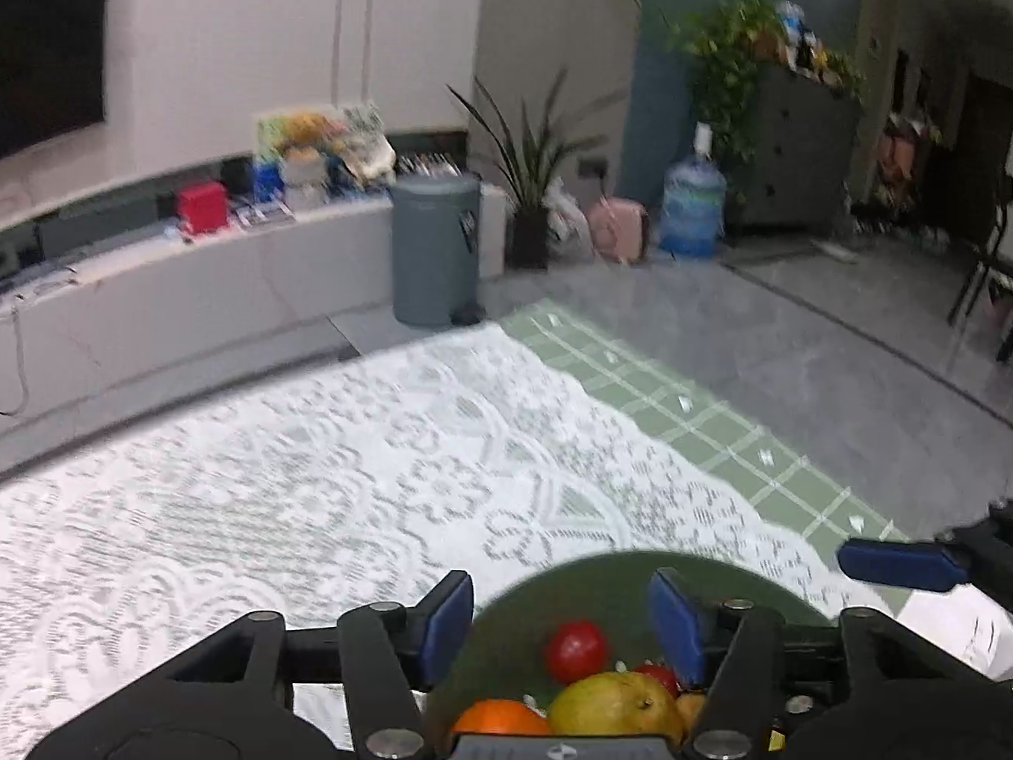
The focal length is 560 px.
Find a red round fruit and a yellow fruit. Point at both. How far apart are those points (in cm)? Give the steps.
Red round fruit: pixel (577, 653), depth ≈ 24.6 cm
Yellow fruit: pixel (609, 703), depth ≈ 20.7 cm
Difference across the image ≈ 1.4 cm
Depth difference = 24.6 − 20.7 = 3.9 cm
Total distance = √(difference across the image² + depth difference²) = √(1.4² + 3.9²) = 4.1 cm
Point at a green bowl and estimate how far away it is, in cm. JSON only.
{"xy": [497, 663], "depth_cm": 22.6}
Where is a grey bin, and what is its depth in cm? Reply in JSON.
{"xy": [435, 211], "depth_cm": 130.9}
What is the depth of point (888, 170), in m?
3.723
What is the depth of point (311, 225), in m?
1.306
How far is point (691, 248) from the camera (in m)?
2.257
